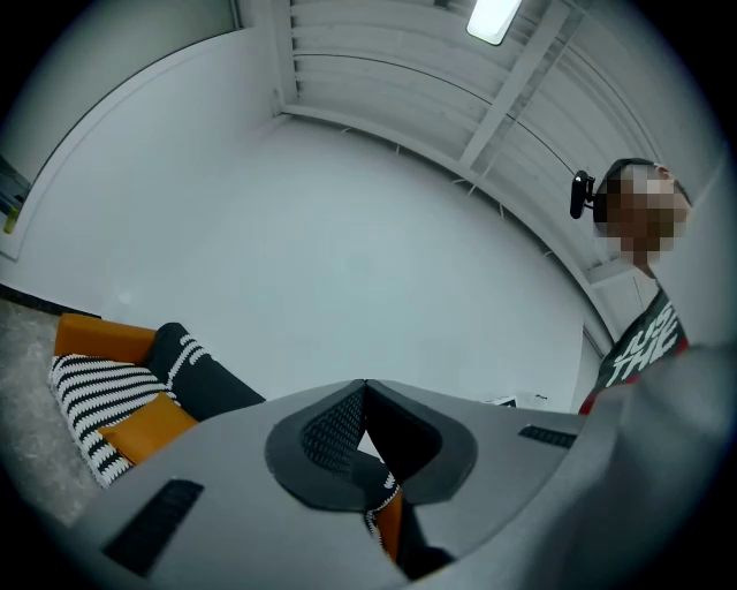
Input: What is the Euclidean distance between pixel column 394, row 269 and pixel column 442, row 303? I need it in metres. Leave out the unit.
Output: 0.362
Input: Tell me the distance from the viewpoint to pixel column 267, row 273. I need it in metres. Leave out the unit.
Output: 0.905
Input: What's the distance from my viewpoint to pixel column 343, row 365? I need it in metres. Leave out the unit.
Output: 0.834
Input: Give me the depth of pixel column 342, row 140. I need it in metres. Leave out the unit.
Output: 1.288
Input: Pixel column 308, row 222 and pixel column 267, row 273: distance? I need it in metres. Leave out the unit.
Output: 0.402
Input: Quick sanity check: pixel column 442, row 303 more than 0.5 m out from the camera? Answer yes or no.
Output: Yes
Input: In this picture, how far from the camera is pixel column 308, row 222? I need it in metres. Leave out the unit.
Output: 1.020
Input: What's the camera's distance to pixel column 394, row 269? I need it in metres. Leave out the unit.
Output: 1.020
